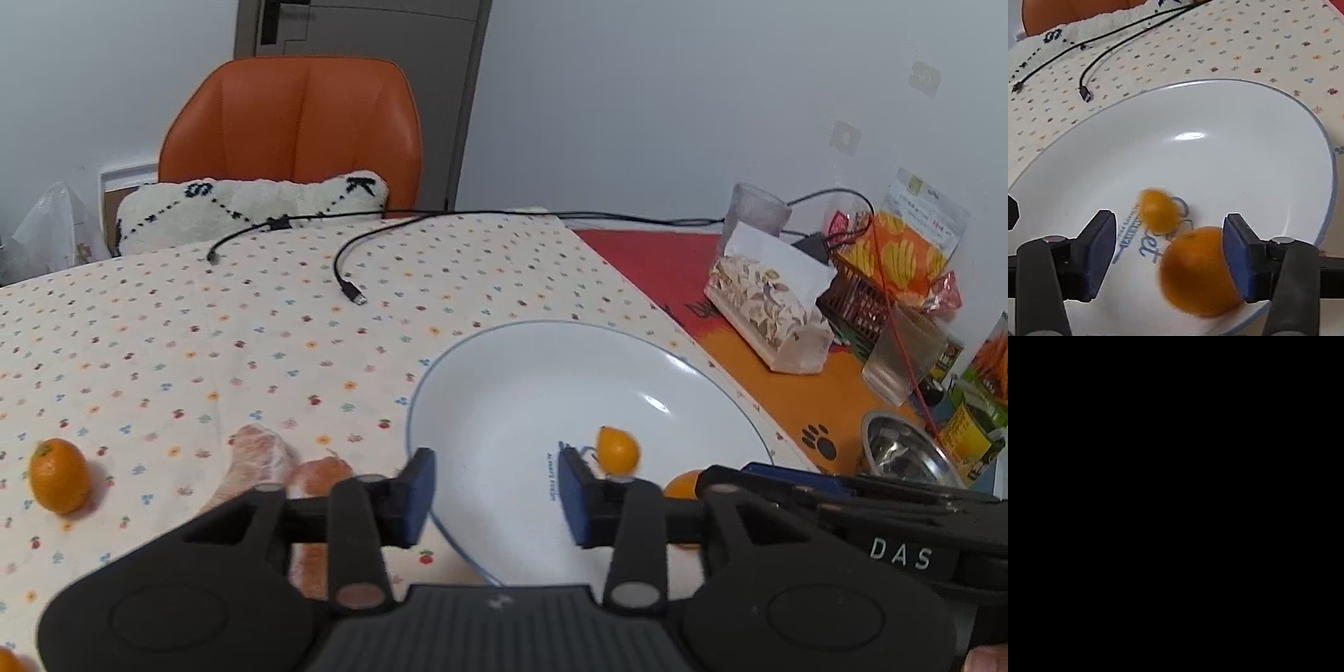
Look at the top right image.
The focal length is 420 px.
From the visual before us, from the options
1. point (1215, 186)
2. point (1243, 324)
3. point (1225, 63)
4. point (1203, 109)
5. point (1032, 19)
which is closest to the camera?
point (1243, 324)

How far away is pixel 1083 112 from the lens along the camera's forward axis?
0.409 m

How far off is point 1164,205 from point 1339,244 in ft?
0.321

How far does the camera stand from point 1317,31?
365 millimetres

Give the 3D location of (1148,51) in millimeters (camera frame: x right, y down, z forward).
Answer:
(-32, -133, 467)

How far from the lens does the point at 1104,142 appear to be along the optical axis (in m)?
0.301

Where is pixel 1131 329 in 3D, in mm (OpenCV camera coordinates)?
(-22, 82, 200)

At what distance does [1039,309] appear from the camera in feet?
0.224

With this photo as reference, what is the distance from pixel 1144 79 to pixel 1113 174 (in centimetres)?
15.0

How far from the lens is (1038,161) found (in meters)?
0.289

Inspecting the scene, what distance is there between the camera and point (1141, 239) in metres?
0.245

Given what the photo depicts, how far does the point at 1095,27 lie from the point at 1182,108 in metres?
0.594

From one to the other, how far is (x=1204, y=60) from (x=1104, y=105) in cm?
10.8

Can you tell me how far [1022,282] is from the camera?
7.7 cm

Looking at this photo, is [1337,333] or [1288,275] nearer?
[1288,275]

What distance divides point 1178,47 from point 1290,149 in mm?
258

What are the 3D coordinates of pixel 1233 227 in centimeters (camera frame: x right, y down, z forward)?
(1.7, 1.8, 12.1)

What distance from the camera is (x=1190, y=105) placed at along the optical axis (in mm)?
289

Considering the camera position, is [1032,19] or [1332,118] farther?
[1032,19]

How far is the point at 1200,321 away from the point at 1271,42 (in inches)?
11.23

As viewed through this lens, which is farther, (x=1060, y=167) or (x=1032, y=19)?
(x=1032, y=19)

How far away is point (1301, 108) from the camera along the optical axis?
0.743ft

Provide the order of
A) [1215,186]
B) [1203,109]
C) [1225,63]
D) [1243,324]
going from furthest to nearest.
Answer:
[1225,63] > [1203,109] > [1215,186] > [1243,324]
